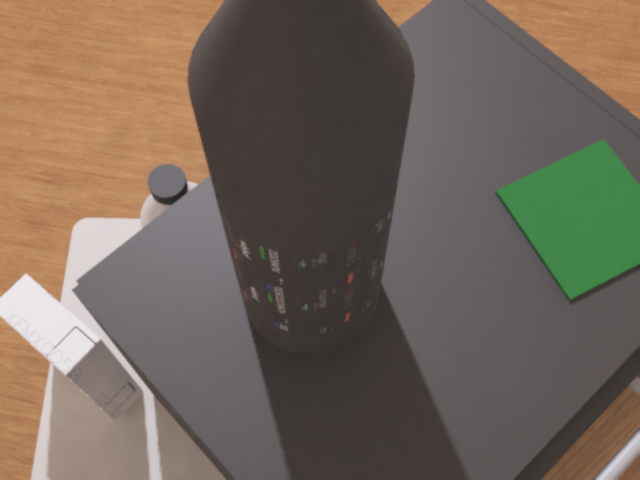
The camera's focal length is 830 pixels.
**Question:** Compared to the box at (69, 346), how much farther from the lens is the point at (127, 405)?
**Answer:** 0.140 m.

**Question:** What's the camera's distance to the tile at (579, 217)?
**Answer:** 0.548 m.

**Question:** What's the additional depth of the point at (570, 450) compared with the point at (617, 239)?
**Answer:** 0.120 m.

**Question:** What's the length of the vector from the box at (69, 346) to the point at (542, 422)?
**Answer:** 0.355 m.

**Question:** Does the gap between the lens and the point at (542, 422) exceed 0.21 m? Answer yes or no.
**Answer:** Yes.

**Question:** Next: the point at (484, 338) or the point at (625, 421), which is closer to the camera?
**Answer:** The point at (484, 338).

**Question:** Estimate the distance from the camera to the point at (210, 6).
**Answer:** 2.010 m.

